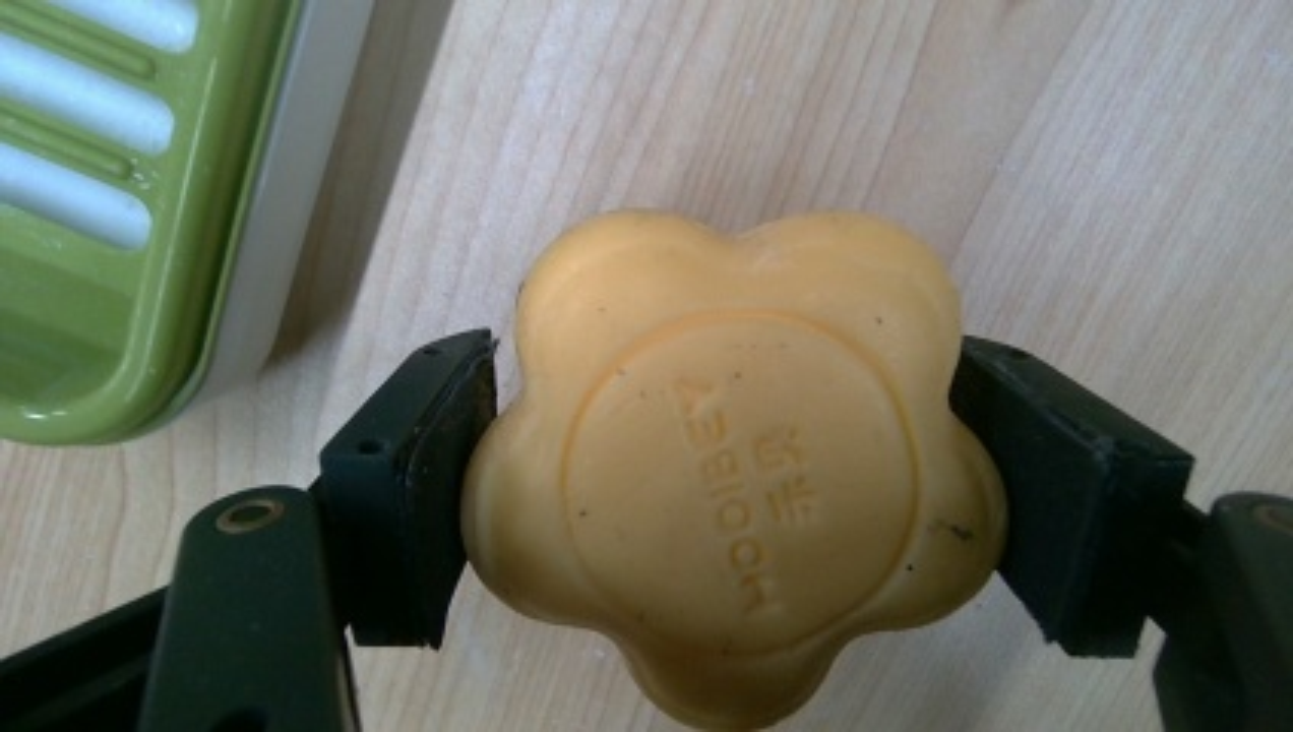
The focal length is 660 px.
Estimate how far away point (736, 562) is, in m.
0.065
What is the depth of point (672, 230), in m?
0.067
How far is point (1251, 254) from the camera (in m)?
0.120
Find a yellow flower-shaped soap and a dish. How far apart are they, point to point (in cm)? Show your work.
Yellow flower-shaped soap: pixel (733, 459), depth ~ 6.4 cm
Dish: pixel (93, 230), depth ~ 11.4 cm
Difference across the image ~ 10.9 cm
Depth difference = 11.4 - 6.4 = 5.0 cm
Straight-line distance = sqrt(difference across the image**2 + depth difference**2) = sqrt(10.9**2 + 5.0**2) = 12.0 cm
